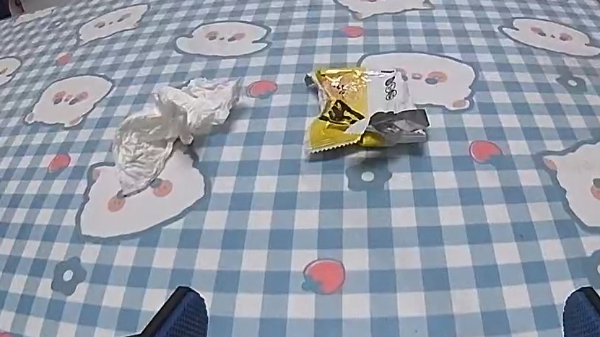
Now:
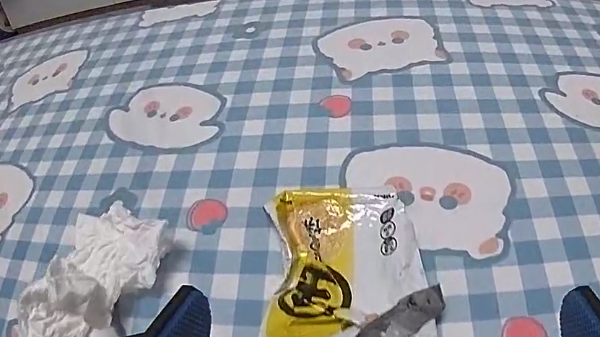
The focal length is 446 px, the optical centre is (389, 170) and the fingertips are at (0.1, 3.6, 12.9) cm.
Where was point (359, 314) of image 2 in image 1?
[372, 125]
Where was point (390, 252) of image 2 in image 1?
[392, 97]
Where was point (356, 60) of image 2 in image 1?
[365, 7]
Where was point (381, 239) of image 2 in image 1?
[386, 92]
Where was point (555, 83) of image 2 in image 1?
[511, 22]
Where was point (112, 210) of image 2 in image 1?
[192, 82]
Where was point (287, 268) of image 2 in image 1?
[324, 105]
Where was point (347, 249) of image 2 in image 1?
[362, 97]
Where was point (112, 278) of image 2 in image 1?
[195, 113]
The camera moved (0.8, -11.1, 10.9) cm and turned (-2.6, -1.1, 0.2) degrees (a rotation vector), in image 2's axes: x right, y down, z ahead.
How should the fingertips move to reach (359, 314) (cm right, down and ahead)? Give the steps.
Match in image 1: (372, 125)
Lens distortion: small
Corrected for the turn = (372, 125) rotated by (2.6, 1.1, -0.2) degrees = (380, 105)
Disparity in y = 105 - 314 = -209 px
Pixels from centre = 105 - 170 = -65 px
Depth = (focal length · move down - pixels from centre · move ahead) / disparity = (446 · (-11.1) - (-65) · 10.9) / (-209) = (-4950.6 - (-708.5)) / (-209) = -4242.1 / (-209) = 20.3 cm
Right of the camera ≈ -1.5 cm
Down from the camera ≈ 6.8 cm
From the fingertips = (right, down, depth) - fingertips = (-1.5, 6.8, 20.3) - (0.1, 3.6, 12.9) = (-1.6, 3.2, 7.4) cm
Would closing now pinch that exact spot? no
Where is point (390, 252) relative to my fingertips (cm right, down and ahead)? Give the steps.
Match in image 1: (392, 97)
Lens distortion: small
Corrected for the turn = (392, 97) rotated by (2.6, 1.1, -0.2) degrees = (400, 76)
Disparity in y = 76 - 252 = -176 px
Pixels from centre = 76 - 170 = -94 px
Depth = (focal length · move down - pixels from centre · move ahead) / disparity = (446 · (-11.1) - (-94) · 10.9) / (-176) = (-4950.6 - (-1024.6)) / (-176) = -3926 / (-176) = 22.3 cm
Right of the camera = (x - centre x) · depth / focal length = (390 - 389) · 22.3 / 446 = 0.1 cm
Down from the camera = (y - centre y) · depth / focal length = (252 - 170) · 22.3 / 446 = 4.1 cm
From the fingertips = (right, down, depth) - fingertips = (0.1, 4.1, 22.3) - (0.1, 3.6, 12.9) = (0.0, 0.5, 9.4) cm
Would closing now pinch that exact spot? no
